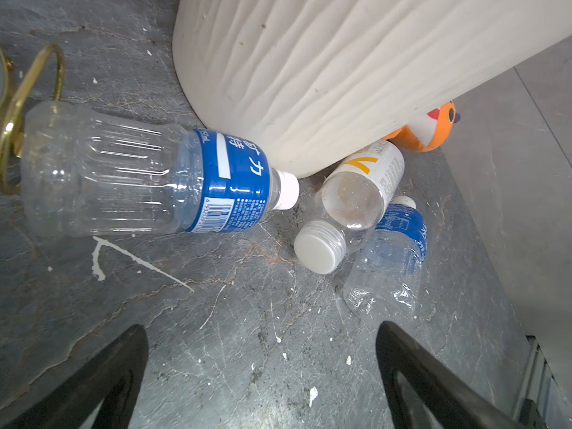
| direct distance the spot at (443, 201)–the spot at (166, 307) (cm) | 57.3 |
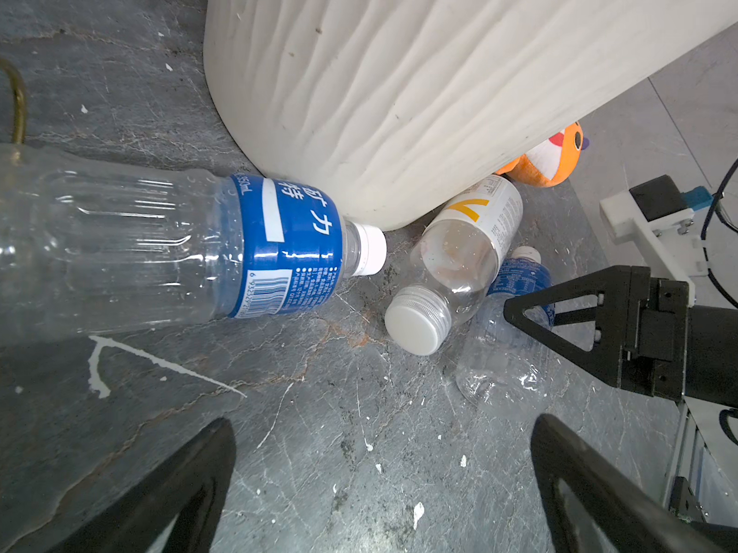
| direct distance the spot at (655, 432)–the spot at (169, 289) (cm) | 63.9 |
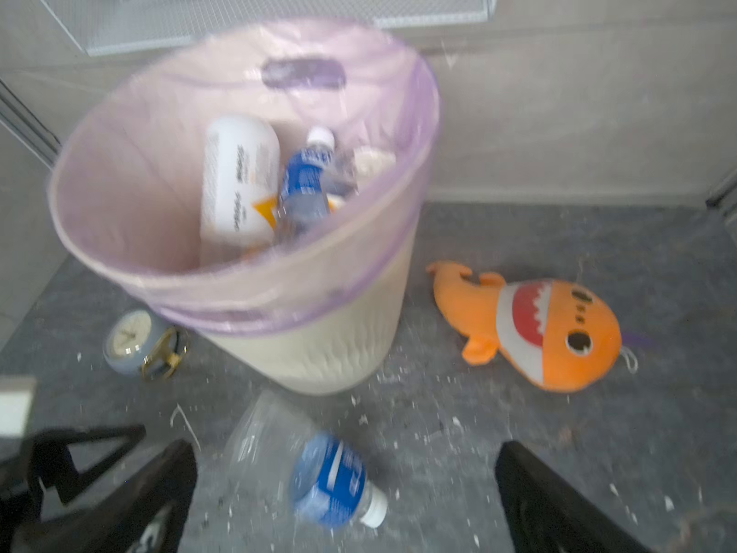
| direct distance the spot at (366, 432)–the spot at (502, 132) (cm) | 44.3 |
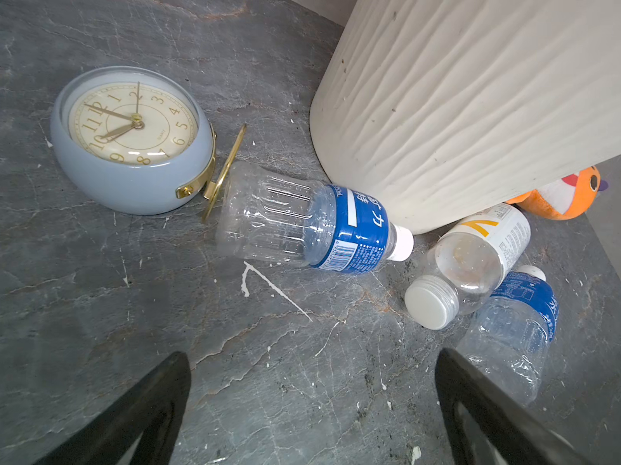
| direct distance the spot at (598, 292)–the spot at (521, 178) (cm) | 46.9 |
